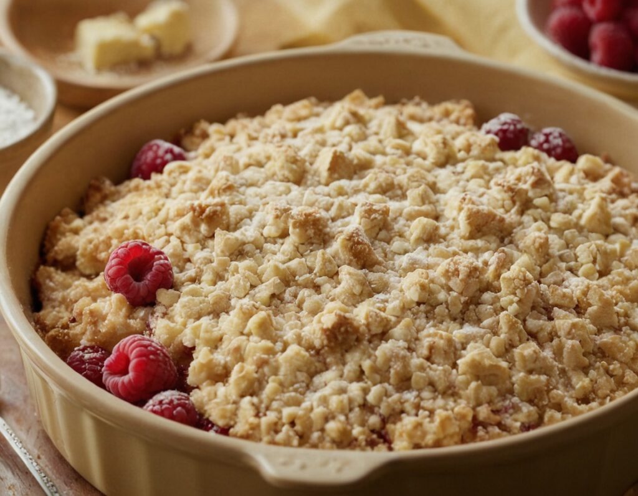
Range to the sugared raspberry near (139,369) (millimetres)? About 397 millimetres from the camera.
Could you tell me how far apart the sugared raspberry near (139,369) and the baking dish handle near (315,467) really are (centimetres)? 6.8 centimetres or so.
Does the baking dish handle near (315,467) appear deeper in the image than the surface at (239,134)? No.
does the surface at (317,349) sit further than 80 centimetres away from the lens No.
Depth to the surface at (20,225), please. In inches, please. It's 17.9 inches away.
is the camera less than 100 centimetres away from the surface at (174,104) Yes.
